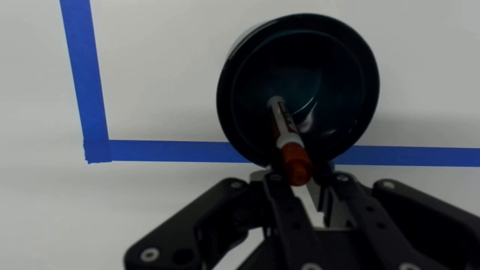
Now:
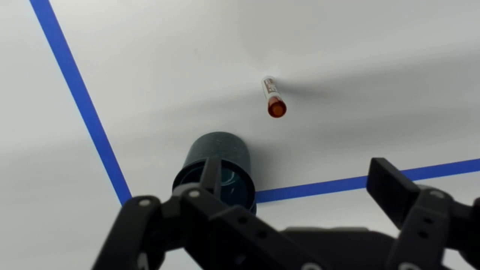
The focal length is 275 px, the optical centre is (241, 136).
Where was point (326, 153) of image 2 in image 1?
[430, 100]
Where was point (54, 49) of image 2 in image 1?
out of view
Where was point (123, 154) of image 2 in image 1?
[109, 29]
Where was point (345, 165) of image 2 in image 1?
[446, 126]
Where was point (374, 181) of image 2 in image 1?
on the gripper
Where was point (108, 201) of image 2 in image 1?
[58, 118]
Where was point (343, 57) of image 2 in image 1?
out of view
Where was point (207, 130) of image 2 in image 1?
[272, 16]
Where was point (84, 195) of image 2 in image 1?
[13, 97]
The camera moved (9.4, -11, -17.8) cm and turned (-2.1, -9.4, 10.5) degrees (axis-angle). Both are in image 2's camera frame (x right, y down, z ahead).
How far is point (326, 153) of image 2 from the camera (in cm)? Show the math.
Match in image 1: (430, 100)
Lens distortion: small
With the camera's turn undone = (430, 100) rotated by (2.1, 9.4, -10.5) degrees = (495, 40)
Disparity in x = 495 - 326 = 169 px
Pixels from centre = 495 - 241 = 254 px
Depth = (focal length · move right - pixels from centre · move ahead) / disparity = (275 · 9.4 - 254 · (-17.8)) / 169 = (2585 - (-4521.2)) / 169 = 7106.2 / 169 = 42.0 cm
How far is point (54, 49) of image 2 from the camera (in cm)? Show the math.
Match in image 1: out of view, so can't triangulate
Depth by eye ≈ 35.7 cm
